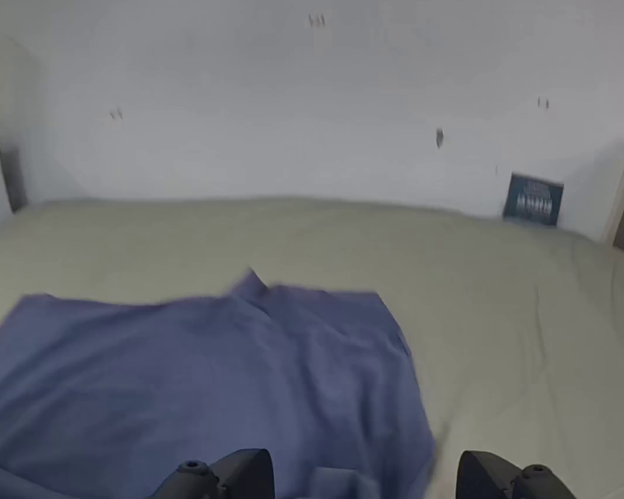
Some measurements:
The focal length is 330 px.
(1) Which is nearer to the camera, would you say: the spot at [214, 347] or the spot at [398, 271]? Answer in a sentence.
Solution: The spot at [214, 347] is closer to the camera.
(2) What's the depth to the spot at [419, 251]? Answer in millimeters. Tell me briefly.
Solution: Close to 571 millimetres.
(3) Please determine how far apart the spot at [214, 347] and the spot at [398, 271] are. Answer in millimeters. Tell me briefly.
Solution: Best guess: 300 millimetres.
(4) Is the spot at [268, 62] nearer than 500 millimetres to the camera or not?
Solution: nope
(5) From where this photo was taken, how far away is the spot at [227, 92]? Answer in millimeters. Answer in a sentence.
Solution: It's about 852 millimetres away.
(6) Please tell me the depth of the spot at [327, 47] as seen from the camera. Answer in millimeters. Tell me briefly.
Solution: Looks like 761 millimetres.
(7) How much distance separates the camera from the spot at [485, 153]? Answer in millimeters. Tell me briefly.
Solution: 790 millimetres.
